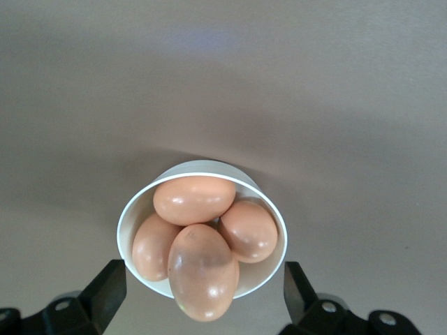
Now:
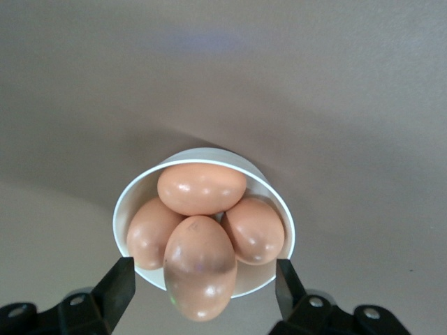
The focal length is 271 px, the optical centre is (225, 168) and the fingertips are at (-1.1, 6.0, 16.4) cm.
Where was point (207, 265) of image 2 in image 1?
[207, 269]
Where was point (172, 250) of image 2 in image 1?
[174, 259]
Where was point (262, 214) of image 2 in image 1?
[254, 215]
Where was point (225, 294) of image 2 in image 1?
[227, 294]
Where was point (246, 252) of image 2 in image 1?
[242, 251]
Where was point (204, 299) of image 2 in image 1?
[208, 300]
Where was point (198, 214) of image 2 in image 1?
[194, 223]
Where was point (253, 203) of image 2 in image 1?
[245, 205]
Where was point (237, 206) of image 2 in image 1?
[229, 210]
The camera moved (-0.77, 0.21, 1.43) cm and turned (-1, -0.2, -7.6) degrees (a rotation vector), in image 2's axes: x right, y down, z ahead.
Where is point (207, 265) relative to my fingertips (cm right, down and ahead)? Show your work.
Same point in image 1: (207, 269)
Lens distortion: small, but the point shifts too little to triangulate reliably
Estimated depth ≈ 15.2 cm
Right of the camera = (x - centre x) · depth / focal length = (207 - 225) · 15.2 / 271 = -1.0 cm
Down from the camera = (y - centre y) · depth / focal length = (265 - 168) · 15.2 / 271 = 5.4 cm
Offset = (right, down, depth) - fingertips = (-1.0, 5.4, 15.2) - (-1.1, 6.0, 16.4) = (0.1, -0.6, -1.2) cm
Between the fingers? yes
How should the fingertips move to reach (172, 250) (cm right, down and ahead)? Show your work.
Same point in image 1: (174, 259)
Lens distortion: small
With the camera's turn undone = (174, 259) rotated by (1, 0.2, 7.6) degrees = (164, 246)
Parallax in x = 164 - 172 = -8 px, too small to triangulate
Estimated depth ≈ 15.7 cm
Right of the camera = (x - centre x) · depth / focal length = (172 - 225) · 15.7 / 271 = -3.1 cm
Down from the camera = (y - centre y) · depth / focal length = (250 - 168) · 15.7 / 271 = 4.8 cm
Offset = (right, down, depth) - fingertips = (-3.1, 4.8, 15.7) - (-1.1, 6.0, 16.4) = (-2.0, -1.2, -0.7) cm
Between the fingers? maybe
